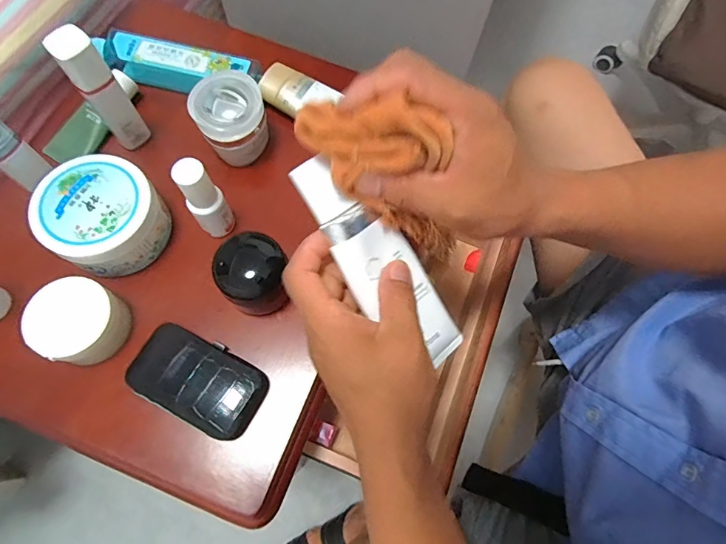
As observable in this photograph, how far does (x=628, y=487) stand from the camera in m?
0.292

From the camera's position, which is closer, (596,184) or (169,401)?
(596,184)

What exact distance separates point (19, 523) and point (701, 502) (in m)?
0.961

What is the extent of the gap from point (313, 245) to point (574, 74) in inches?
15.96

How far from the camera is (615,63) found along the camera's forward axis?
1.118 meters

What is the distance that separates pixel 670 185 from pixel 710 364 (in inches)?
4.88

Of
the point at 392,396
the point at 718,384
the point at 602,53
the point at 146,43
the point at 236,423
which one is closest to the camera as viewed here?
the point at 392,396

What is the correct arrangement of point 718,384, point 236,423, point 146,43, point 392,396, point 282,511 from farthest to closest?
point 282,511
point 146,43
point 236,423
point 718,384
point 392,396

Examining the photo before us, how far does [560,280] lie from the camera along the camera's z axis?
550 millimetres

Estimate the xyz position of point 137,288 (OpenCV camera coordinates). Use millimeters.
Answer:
(-209, 15, 403)

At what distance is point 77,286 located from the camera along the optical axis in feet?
1.166

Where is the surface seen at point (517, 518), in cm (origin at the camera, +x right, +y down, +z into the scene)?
(15.2, 24.1, 42.6)

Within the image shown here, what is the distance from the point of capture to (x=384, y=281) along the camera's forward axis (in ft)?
0.947

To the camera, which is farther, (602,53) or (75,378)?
(602,53)

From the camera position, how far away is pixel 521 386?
2.691 ft

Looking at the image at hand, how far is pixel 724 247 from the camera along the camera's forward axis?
0.982ft

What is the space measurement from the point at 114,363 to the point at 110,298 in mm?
60

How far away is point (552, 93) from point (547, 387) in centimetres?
34.6

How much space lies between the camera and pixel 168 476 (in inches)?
13.98

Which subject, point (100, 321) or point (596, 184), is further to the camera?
point (100, 321)

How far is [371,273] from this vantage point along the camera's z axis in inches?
11.44

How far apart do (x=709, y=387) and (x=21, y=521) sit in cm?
98.6

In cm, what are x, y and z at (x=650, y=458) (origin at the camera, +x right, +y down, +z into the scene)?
(19.1, 12.4, 28.9)
